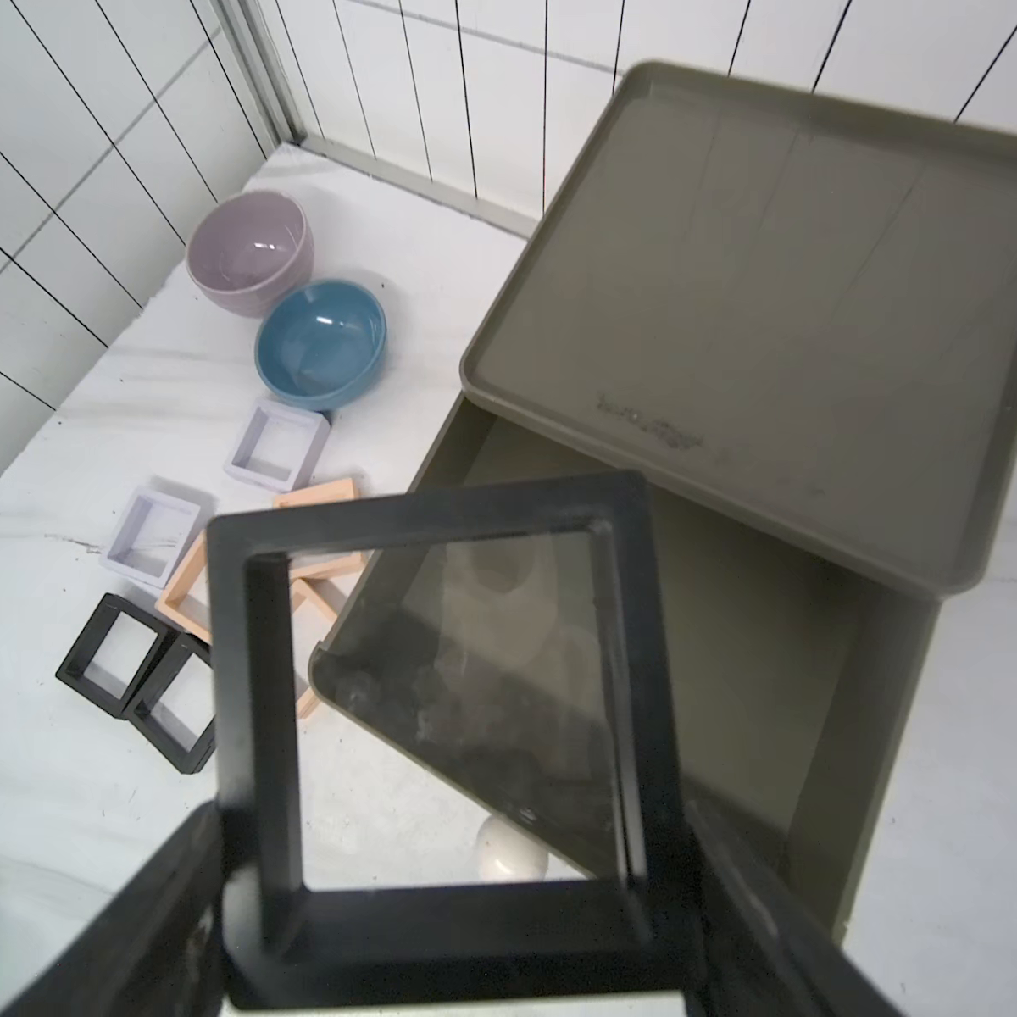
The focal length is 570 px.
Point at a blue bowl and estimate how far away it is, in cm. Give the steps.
Pixel: (322, 336)
Edges: (277, 397), (369, 293)
Span in the image = √((369 − 277)² + (397 − 293)²) = 139 px
Actual span ≈ 11.8 cm
Distance from the camera = focal length × actual span / span in the image = 570 × 11.8 / 139 = 48.4 cm
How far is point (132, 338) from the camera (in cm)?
57.7
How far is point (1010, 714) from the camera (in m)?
0.353
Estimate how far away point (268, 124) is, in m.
0.635
